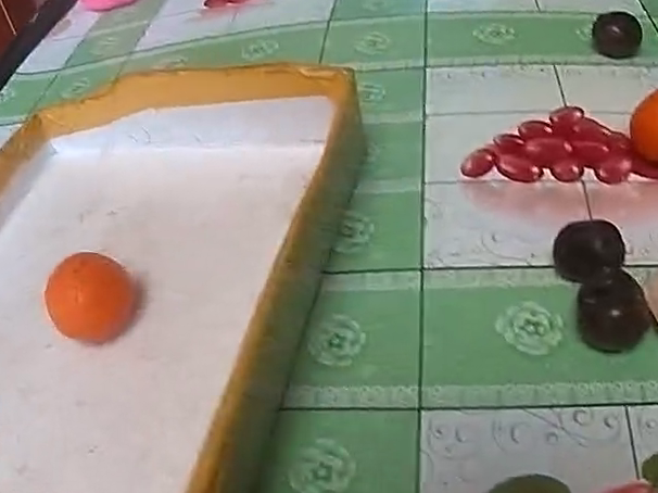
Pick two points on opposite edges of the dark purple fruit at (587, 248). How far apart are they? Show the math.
True size ~ 2.7 cm
Edges: (553, 261), (622, 236)
Apparent size = sqrt((622 - 553)**2 + (261 - 236)**2) = 73 px
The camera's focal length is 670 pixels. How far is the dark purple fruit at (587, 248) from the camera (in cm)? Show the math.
Distance from the camera = focal length * true size / apparent size = 670 * 2.7 / 73 = 24.8 cm
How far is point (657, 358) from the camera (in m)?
0.22
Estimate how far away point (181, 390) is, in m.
0.23
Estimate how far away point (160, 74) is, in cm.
27.1
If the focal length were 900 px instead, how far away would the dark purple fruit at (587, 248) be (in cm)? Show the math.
Distance from the camera = focal length * true size / apparent size = 900 * 2.7 / 73 = 33.3 cm
